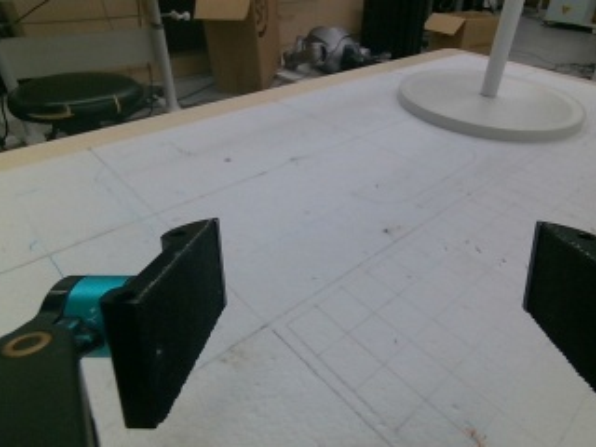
Which sits in front relative to the camera, the spot at pixel <23, 30> or the white stand at <494, 97>? Answer in a sentence.
=> Between the spot at pixel <23, 30> and the white stand at <494, 97>, the lens is nearest to the white stand at <494, 97>.
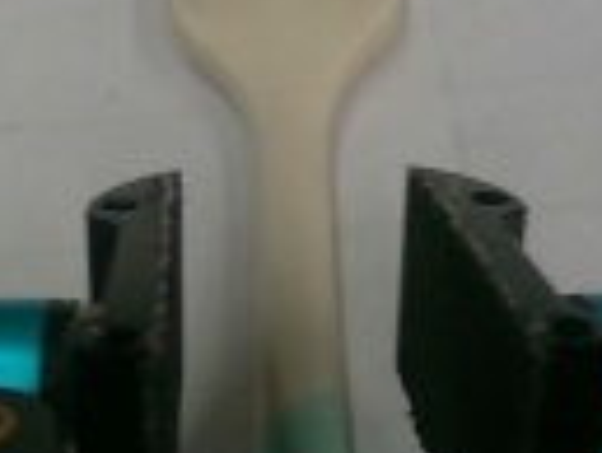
Which sits in front relative to the camera, the spot at pixel <361, 352> or the cream-to-green handle at <287, 16>? Answer in a sentence.
=> Between the spot at pixel <361, 352> and the cream-to-green handle at <287, 16>, the lens is nearest to the spot at pixel <361, 352>.
